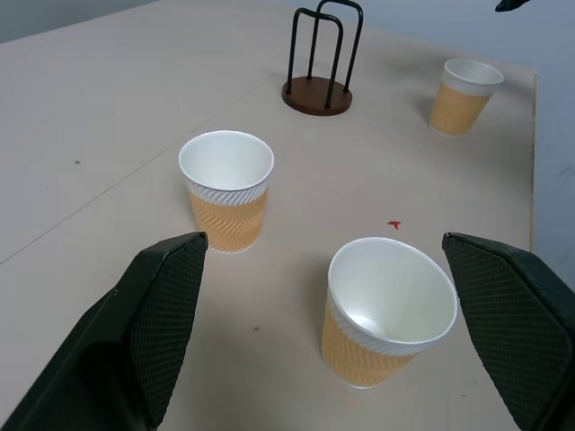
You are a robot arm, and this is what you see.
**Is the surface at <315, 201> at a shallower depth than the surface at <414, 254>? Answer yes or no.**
no

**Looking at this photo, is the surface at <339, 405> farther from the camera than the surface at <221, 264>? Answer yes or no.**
no

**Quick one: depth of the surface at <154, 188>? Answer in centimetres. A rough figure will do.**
about 36 cm

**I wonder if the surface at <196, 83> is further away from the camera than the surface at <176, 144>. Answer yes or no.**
yes

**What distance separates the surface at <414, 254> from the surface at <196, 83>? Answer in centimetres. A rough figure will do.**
about 43 cm

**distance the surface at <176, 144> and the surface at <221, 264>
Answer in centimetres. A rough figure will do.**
about 18 cm

